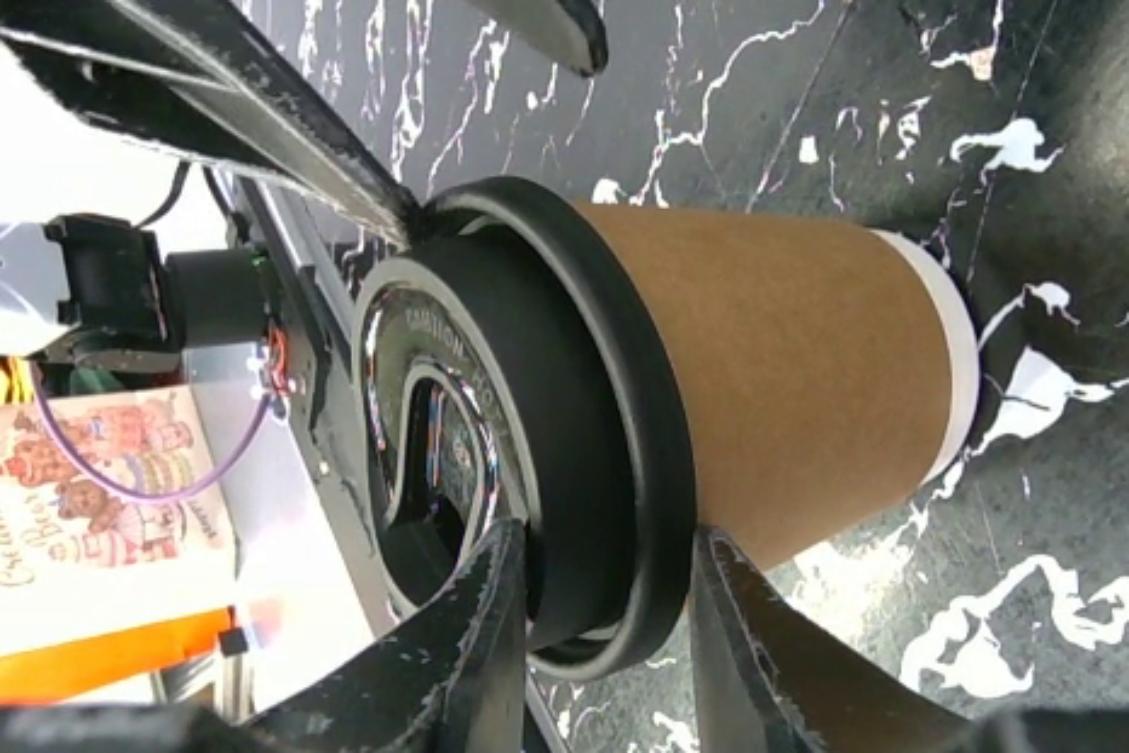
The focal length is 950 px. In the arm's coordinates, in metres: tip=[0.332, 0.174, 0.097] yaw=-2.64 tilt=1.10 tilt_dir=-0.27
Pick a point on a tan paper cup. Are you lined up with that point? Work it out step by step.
Tan paper cup: at (817, 337)
Going straight down, the gripper lands at: (849, 487)
Gap right in the image ≈ 0.003 m
Gap up in the image ≈ 0.029 m
Image right, in the arm's axes = (cos(yaw), sin(yaw)) = (cos(-2.64), sin(-2.64)) = (-0.877, -0.481)
Image up, in the arm's axes = (-sin(yaw), cos(yaw)) = (0.481, -0.877)
Move = gap right × image right + gap up × image up = 0.003 × (-0.877, -0.481) + 0.029 × (0.481, -0.877) = (0.011, -0.027) m
Goal = tip + move = (0.332, 0.174) + (0.011, -0.027) = (0.343, 0.147) m
Length of the move = √(0.011² + (-0.027)²) = 0.029 m
Lined up (within 0.02 m)? 0.029 ≥ 0.02, so no
